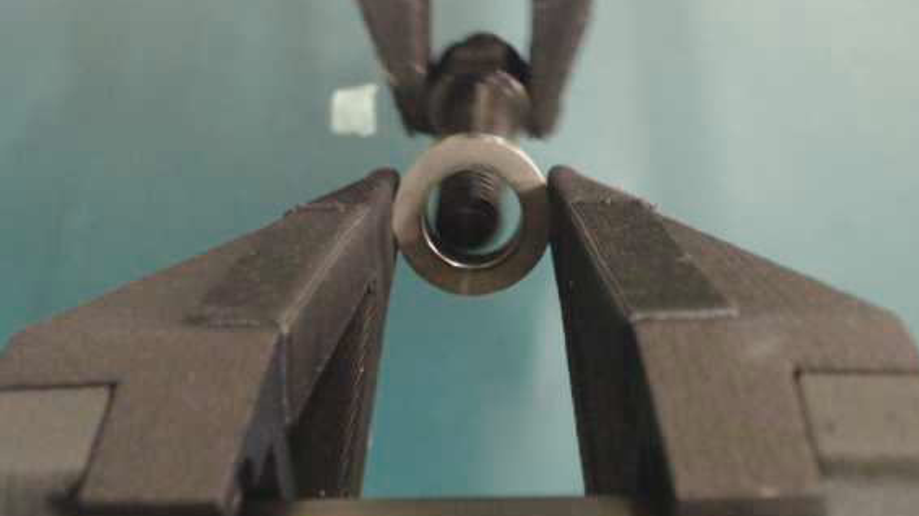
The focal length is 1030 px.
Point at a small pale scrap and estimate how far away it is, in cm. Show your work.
Pixel: (353, 109)
Edges: (328, 108), (377, 110)
Size in pixels = √((377 - 328)² + (110 - 108)²) = 49 px
Physical size ≈ 1.2 cm
Depth = focal length × physical size / size in pixels = 1030 × 1.2 / 49 = 25.2 cm
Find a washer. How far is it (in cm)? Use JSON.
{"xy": [473, 215], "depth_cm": 15.8}
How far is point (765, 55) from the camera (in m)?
0.29
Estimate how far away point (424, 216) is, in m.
0.16
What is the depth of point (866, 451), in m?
0.07
